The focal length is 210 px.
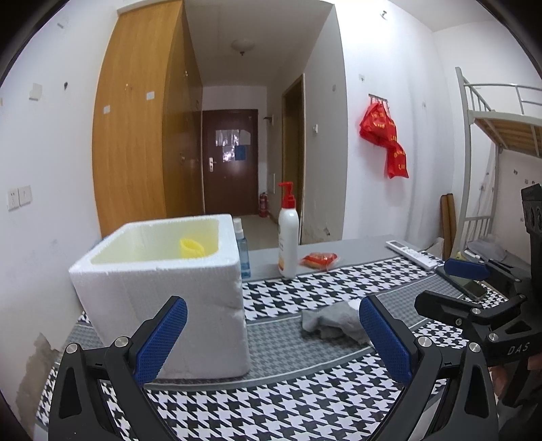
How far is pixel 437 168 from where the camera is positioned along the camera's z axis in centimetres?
156.7

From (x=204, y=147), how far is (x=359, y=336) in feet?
12.633

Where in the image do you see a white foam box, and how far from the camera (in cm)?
[163,292], 15.5 cm

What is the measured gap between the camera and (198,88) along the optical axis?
2549 millimetres

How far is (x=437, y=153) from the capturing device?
1.516 metres

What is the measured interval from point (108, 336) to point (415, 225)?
7.291 ft

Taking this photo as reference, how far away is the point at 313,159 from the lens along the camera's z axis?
189.5 cm

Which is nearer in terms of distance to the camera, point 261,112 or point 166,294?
point 166,294

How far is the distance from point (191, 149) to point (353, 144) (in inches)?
76.88

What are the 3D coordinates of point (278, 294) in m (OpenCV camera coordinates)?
(0.011, 0.113, 0.388)

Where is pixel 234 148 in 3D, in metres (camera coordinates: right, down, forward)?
(-0.691, -1.600, 3.538)

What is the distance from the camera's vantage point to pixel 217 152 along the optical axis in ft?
11.458

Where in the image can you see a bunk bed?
(501, 136)

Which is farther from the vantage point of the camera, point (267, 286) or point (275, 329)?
point (267, 286)

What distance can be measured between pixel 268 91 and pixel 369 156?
2.891 metres

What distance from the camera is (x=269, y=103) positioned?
3236 mm

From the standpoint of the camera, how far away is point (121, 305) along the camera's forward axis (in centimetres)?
14.8

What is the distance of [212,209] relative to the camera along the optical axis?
3797 millimetres

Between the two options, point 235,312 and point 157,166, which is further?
point 157,166
